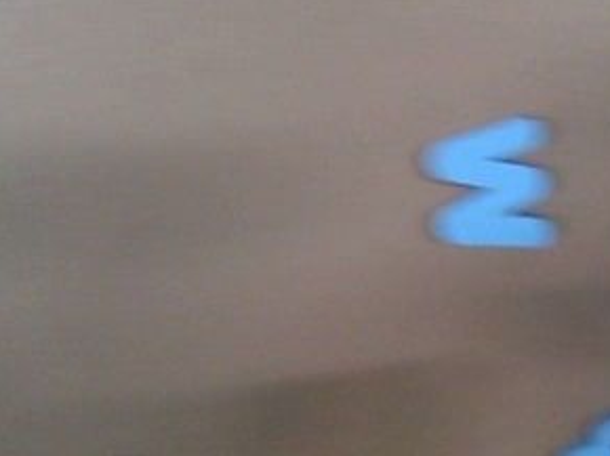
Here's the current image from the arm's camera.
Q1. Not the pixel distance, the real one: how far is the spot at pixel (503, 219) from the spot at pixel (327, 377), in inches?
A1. 2.9

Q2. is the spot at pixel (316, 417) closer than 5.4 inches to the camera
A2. No

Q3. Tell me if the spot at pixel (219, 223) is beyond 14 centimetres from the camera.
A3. Yes

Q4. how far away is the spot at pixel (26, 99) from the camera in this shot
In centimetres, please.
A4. 24.5

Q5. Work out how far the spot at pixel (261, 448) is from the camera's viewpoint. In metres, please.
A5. 0.265

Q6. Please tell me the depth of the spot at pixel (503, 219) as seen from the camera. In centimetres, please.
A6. 23.3

